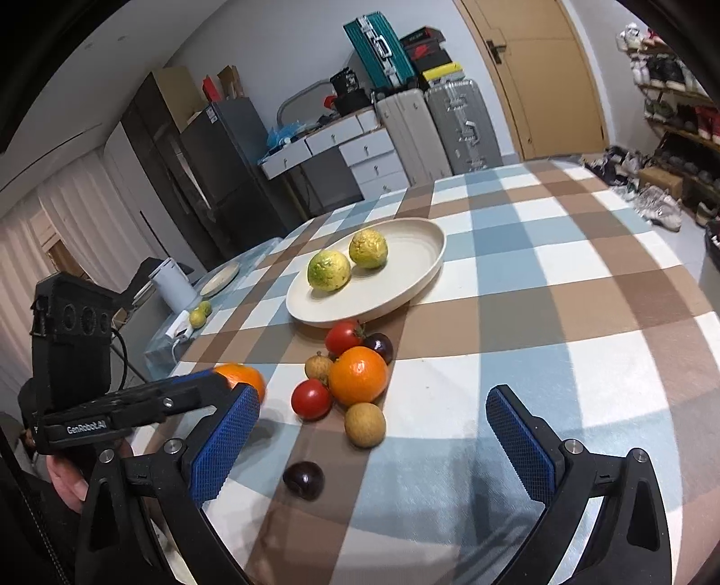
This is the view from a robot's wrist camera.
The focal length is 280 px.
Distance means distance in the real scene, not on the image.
- How far would I have to move to get from the spot at (313,201) to the spot at (463,502) in a straight line? Round it.
- around 8 feet
- depth from camera for the spot at (425,142)
Round it.
- around 5 feet
- The spot at (276,146) is how far from the camera? Round it.
- around 6 feet
- Can you measure the spot at (276,146) to the spot at (264,117)? Round it.
- around 2 feet
